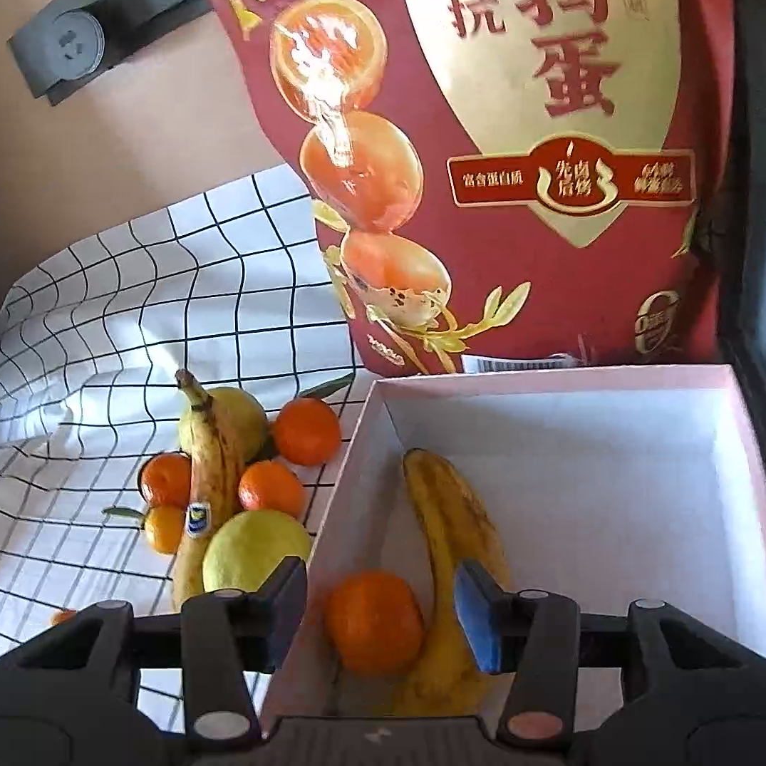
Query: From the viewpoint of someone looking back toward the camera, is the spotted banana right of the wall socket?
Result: no
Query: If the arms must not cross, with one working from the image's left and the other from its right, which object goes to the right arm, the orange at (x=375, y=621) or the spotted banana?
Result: the orange
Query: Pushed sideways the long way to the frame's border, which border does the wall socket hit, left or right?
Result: right
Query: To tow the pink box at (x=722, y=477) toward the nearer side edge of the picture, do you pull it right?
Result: yes
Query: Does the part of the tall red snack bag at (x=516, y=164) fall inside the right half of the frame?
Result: yes
